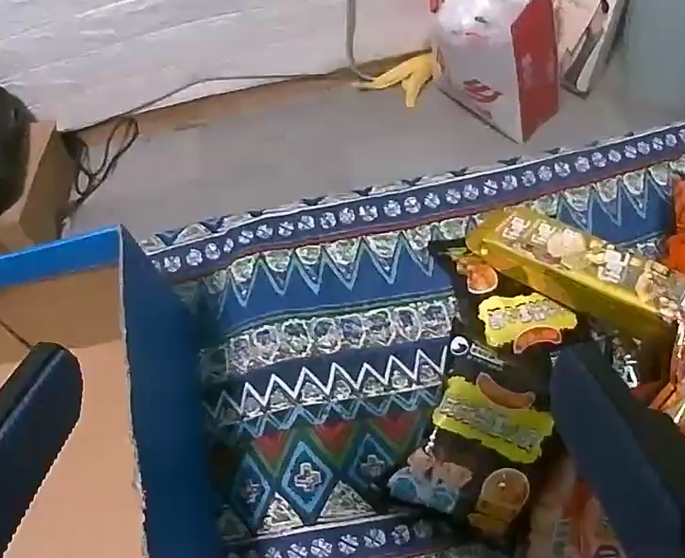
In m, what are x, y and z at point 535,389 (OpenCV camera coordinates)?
(0.101, 0.061, 0.294)

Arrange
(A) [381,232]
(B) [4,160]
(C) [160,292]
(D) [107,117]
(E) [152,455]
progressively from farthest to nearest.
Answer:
(D) [107,117], (B) [4,160], (A) [381,232], (C) [160,292], (E) [152,455]

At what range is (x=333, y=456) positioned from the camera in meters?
0.317

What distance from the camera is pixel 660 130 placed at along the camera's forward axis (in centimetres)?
39.5

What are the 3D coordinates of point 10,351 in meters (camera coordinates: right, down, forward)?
(-0.238, 0.061, 0.372)

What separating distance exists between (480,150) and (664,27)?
372mm

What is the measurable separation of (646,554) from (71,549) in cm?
34.5

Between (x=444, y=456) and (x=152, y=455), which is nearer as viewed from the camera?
(x=152, y=455)

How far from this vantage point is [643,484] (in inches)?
2.99

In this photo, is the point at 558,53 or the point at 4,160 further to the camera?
the point at 558,53

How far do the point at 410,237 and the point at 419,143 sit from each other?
0.569 metres

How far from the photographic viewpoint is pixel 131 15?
2.625ft

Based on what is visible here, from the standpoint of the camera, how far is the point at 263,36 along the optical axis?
2.907 ft

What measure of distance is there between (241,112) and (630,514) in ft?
3.256

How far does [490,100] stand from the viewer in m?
0.812

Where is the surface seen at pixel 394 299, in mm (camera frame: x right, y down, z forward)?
(33, 14, 372)

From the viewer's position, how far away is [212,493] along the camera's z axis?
12.45 inches

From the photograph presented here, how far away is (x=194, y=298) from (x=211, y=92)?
68.5cm

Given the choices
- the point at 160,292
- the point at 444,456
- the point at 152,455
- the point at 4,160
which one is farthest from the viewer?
the point at 4,160

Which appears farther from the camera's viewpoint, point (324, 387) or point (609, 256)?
point (324, 387)

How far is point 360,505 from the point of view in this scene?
30.3 centimetres

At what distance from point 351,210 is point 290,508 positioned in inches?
7.73

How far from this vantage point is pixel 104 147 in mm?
983
